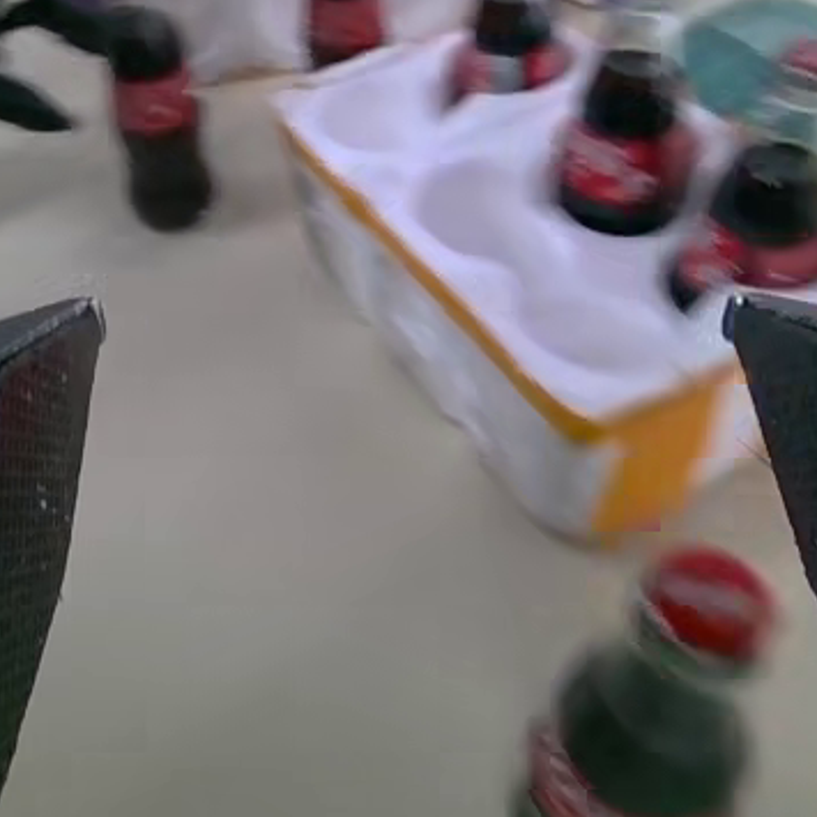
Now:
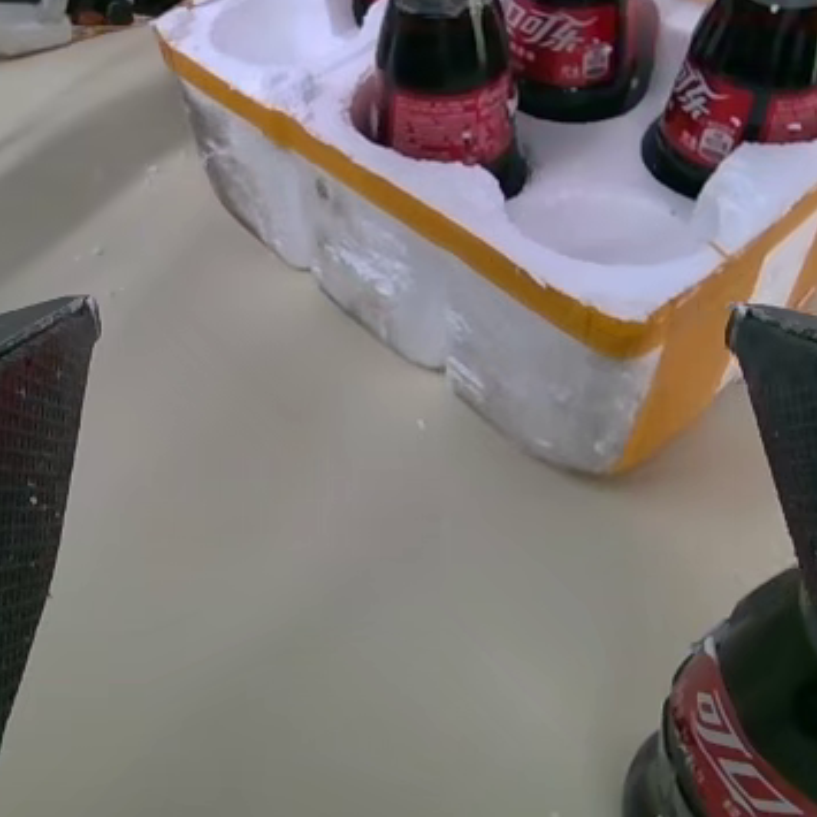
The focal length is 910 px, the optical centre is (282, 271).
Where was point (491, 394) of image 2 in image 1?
[495, 455]
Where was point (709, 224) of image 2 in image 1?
[684, 348]
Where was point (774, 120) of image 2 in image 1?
[761, 268]
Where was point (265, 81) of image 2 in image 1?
[349, 165]
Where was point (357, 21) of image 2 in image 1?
[444, 117]
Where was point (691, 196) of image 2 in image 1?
[690, 318]
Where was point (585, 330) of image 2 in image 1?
[553, 417]
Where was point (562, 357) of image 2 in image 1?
[539, 436]
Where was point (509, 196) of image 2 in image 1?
[528, 293]
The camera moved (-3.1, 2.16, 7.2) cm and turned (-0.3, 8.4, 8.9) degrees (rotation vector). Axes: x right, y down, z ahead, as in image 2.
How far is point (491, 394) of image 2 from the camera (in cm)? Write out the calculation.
In image 1: (495, 455)
Lens distortion: small
Corrected for the turn = (495, 455) rotated by (0.3, -8.4, -8.9) degrees = (383, 421)
Disparity in x = 383 - 491 = -108 px
Pixels from centre = 383 - 282 = 101 px
Depth = (focal length × move right - pixels from centre × move ahead) / disparity = (910 × (-3.1) - 101 × 7.2) / (-108) = (-2821 - 727.2) / (-108) = -3548.2 / (-108) = 32.9 cm
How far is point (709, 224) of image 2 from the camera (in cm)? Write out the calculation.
In image 1: (684, 348)
Lens distortion: small
Corrected for the turn = (684, 348) rotated by (0.3, -8.4, -8.9) degrees = (540, 290)
Disparity in x = 540 - 709 = -169 px
Pixels from centre = 540 - 282 = 258 px
Depth = (focal length × move right - pixels from centre × move ahead) / disparity = (910 × (-3.1) - 258 × 7.2) / (-169) = (-2821 - 1857.6) / (-169) = -4678.6 / (-169) = 27.7 cm
